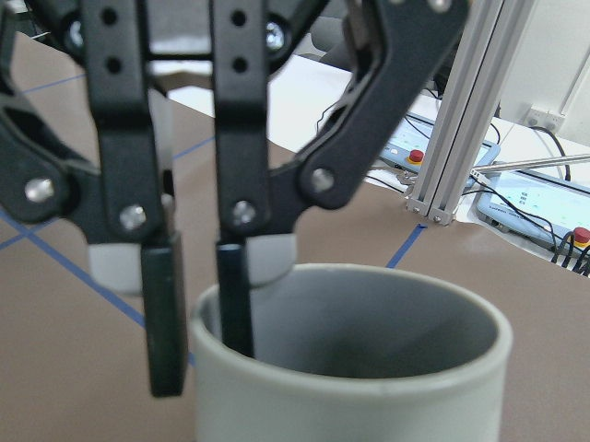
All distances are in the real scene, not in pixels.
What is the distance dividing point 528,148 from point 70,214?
1.166m

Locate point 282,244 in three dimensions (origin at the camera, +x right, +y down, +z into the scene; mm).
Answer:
(-3, 6, 104)

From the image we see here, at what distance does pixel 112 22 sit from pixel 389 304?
12.6 centimetres

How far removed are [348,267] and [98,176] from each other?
0.317 ft

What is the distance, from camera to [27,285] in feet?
1.575

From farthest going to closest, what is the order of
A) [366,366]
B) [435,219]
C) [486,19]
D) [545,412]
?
[435,219] → [486,19] → [545,412] → [366,366]

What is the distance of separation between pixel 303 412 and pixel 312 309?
2.95 inches

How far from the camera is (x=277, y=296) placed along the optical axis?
0.160 m

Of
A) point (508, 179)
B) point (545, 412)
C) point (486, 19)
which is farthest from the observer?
point (508, 179)

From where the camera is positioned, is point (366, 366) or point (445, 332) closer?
point (445, 332)

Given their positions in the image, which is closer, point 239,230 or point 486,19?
point 239,230

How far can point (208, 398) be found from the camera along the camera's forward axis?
0.348ft

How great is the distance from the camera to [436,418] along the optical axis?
0.304 ft

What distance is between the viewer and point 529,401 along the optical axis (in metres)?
0.418

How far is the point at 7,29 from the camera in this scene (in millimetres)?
104

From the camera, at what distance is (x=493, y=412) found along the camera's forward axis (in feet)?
0.349

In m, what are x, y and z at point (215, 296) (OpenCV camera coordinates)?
(-0.025, 0.023, 0.129)

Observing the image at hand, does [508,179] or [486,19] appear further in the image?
[508,179]

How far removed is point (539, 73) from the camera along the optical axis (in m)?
2.137

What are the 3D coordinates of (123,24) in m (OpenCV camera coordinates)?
(-0.036, -0.041, 0.089)

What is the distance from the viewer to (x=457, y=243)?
593 mm

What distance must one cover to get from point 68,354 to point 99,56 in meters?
0.412

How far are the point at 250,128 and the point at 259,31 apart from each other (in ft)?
0.067
